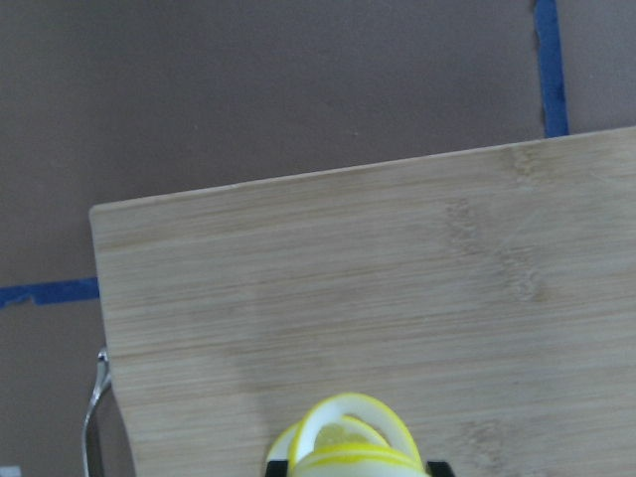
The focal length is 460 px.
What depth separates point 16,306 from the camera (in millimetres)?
222

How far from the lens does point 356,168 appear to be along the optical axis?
199mm

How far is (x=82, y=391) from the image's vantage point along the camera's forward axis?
22.2cm

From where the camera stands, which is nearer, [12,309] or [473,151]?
[473,151]

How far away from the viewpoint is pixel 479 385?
19.8 centimetres

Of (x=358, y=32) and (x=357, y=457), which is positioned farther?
(x=358, y=32)

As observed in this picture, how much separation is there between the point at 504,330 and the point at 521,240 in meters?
0.04

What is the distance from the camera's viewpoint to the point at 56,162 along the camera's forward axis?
0.720 feet

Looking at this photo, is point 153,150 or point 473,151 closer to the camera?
point 473,151

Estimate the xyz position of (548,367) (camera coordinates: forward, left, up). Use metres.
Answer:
(0.196, -0.098, -0.056)

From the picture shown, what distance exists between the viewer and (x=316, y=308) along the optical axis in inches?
7.92

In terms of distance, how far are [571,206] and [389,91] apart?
93mm

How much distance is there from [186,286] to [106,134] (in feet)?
0.27

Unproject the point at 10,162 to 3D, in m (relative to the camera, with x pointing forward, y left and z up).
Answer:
(0.220, 0.148, 0.036)

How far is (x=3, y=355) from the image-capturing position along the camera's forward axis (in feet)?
0.73

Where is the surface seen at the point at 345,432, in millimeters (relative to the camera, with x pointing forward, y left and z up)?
(160, -9, -68)

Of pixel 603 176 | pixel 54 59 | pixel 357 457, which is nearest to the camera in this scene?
pixel 357 457

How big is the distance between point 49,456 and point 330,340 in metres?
0.15

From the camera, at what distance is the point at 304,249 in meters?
0.20

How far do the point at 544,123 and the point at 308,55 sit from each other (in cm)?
11.1

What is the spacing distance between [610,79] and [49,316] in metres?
0.28

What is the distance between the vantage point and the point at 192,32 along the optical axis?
0.21m

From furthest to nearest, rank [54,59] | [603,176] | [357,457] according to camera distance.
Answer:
[54,59] > [603,176] > [357,457]
